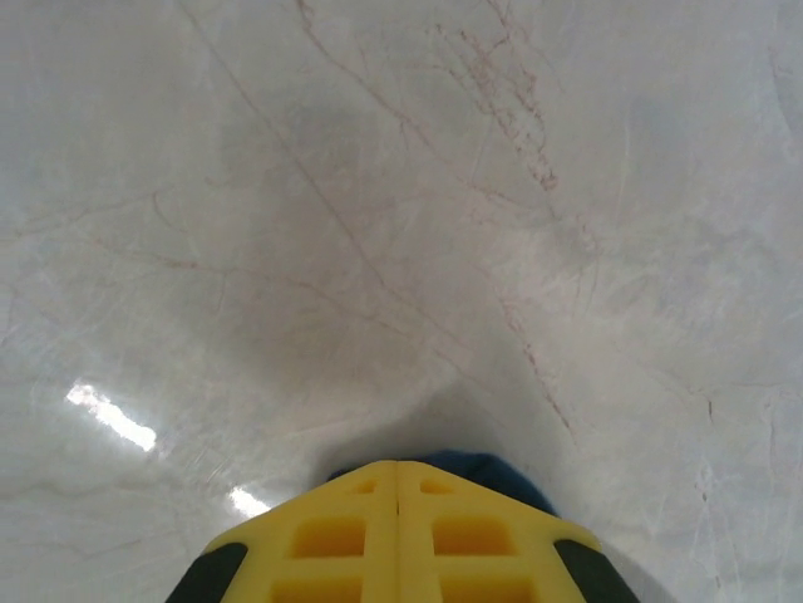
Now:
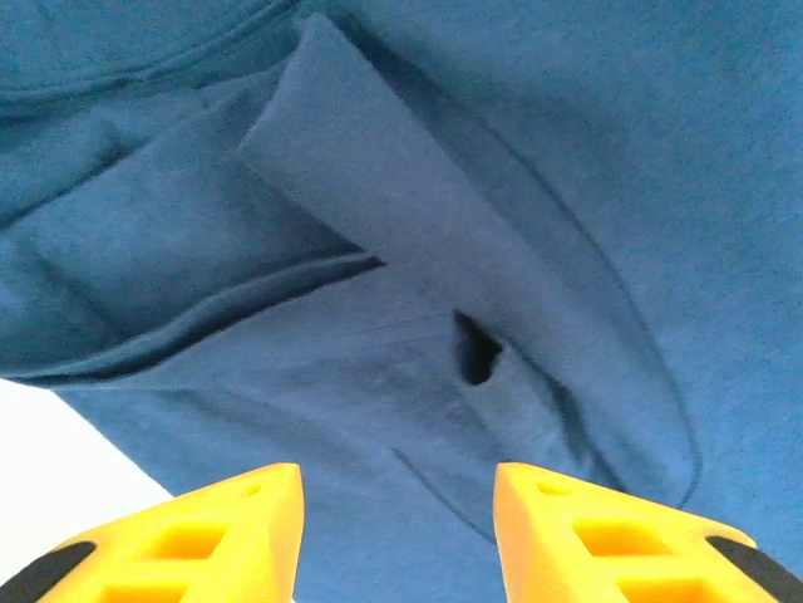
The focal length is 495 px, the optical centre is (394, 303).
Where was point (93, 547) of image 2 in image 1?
on the gripper
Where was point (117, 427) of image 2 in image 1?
out of view
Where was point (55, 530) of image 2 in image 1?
out of view
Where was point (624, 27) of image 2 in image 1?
out of view
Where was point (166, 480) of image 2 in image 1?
out of view
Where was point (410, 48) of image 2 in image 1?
out of view
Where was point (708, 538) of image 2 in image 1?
on the gripper
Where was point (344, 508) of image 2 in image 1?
out of view
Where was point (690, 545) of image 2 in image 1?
on the gripper
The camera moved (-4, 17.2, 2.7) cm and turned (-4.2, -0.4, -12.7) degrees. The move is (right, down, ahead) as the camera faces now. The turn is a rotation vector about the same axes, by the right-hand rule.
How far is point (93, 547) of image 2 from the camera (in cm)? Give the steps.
In image 1: it moves with the camera, so can't triangulate
Depth by eye: about 6.3 cm
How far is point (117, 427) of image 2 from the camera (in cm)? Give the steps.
In image 1: out of view, so can't triangulate
Depth by eye: about 14.8 cm
